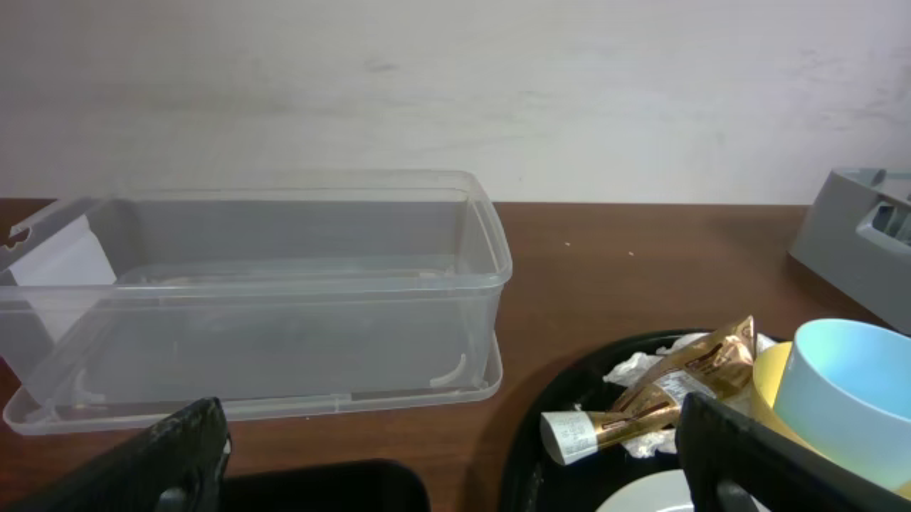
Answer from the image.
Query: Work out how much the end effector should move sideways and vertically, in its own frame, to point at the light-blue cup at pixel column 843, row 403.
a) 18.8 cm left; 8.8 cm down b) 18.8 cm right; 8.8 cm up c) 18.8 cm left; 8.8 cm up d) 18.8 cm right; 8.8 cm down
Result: d
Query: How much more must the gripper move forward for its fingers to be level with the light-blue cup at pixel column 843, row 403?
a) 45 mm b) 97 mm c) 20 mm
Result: b
